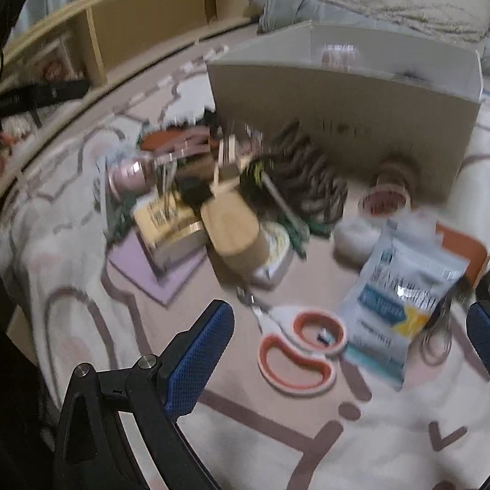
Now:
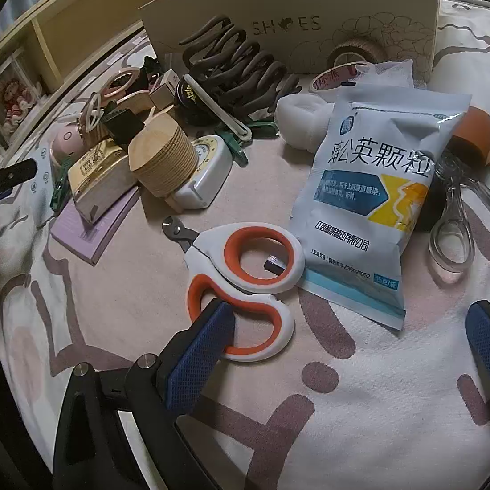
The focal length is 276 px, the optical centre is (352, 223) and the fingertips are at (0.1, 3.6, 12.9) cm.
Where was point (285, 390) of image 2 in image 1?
[327, 417]
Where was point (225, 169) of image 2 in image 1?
[289, 260]
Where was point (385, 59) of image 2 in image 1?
[418, 182]
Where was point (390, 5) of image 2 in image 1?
[429, 139]
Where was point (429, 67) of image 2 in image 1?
[450, 187]
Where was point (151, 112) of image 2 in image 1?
[216, 178]
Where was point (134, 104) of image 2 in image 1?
[203, 170]
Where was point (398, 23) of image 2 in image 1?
[432, 153]
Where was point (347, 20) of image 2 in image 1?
[394, 140]
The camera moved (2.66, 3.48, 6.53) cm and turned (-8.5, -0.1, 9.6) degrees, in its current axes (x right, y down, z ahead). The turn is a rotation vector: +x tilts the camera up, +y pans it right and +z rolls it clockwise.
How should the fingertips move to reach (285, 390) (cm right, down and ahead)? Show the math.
In image 1: (327, 417)
Lens distortion: too large to triangulate
Depth ~ 8.4 cm
Right of the camera ~ -2.4 cm
Down from the camera ~ 6.0 cm
Offset = (right, down, depth) - fingertips = (-2.4, 6.0, 8.4) - (0.1, 3.6, 12.9) = (-2.5, 2.4, -4.5) cm
If I closed now, would that point be between the fingertips? maybe
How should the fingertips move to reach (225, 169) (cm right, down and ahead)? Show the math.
In image 1: (289, 260)
Lens distortion: too large to triangulate
Depth ~ 13.6 cm
Right of the camera ~ -6.9 cm
Down from the camera ~ -2.9 cm
Offset = (right, down, depth) - fingertips = (-6.9, -2.9, 13.6) - (0.1, 3.6, 12.9) = (-7.0, -6.5, 0.7) cm
If I closed now, would that point be between the fingertips? no
